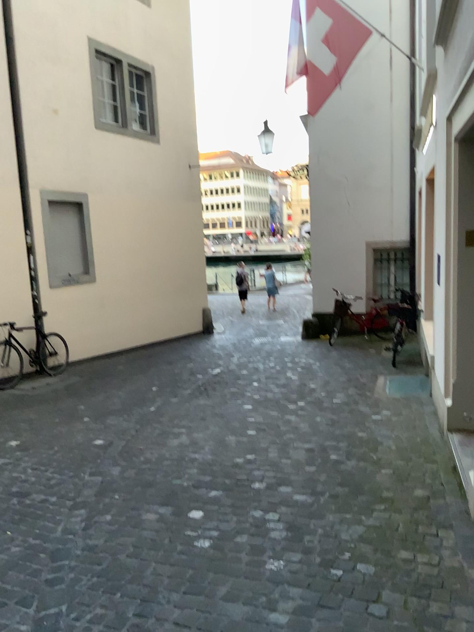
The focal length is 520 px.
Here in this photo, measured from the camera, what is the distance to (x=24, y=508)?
3.32 m

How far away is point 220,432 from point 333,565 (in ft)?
7.41

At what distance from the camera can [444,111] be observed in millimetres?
3896

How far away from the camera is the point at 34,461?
4.13 metres

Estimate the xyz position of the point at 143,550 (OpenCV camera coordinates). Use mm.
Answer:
(-476, 1240, 2691)

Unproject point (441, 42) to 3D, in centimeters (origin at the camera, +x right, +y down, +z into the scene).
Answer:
(143, -185, 363)

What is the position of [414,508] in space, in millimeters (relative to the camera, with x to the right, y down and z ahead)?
(1011, 1129, 2965)

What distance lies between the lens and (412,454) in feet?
12.5

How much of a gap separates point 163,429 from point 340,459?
171cm

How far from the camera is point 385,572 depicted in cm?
234

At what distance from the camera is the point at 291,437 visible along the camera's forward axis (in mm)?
4359

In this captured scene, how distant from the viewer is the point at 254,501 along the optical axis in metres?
3.17

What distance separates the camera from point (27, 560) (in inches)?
106

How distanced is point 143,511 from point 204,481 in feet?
1.72

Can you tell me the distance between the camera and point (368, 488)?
10.7 feet

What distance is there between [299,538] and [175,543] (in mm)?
641
